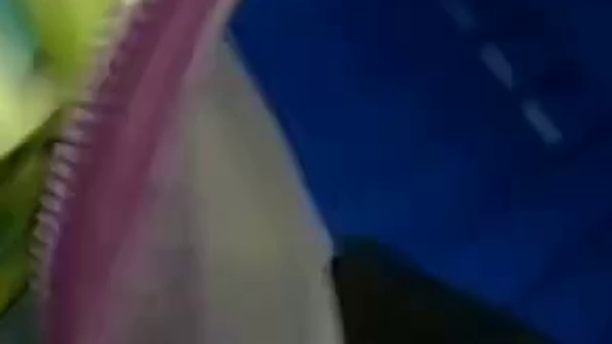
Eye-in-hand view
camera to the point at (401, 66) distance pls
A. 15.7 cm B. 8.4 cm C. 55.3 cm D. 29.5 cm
D
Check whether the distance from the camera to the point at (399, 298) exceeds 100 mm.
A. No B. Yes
A
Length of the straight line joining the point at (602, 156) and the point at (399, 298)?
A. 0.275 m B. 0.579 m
A
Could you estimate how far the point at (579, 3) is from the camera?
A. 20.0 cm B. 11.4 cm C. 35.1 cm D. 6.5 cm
C
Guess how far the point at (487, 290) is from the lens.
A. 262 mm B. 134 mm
A
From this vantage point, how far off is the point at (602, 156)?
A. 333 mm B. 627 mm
A
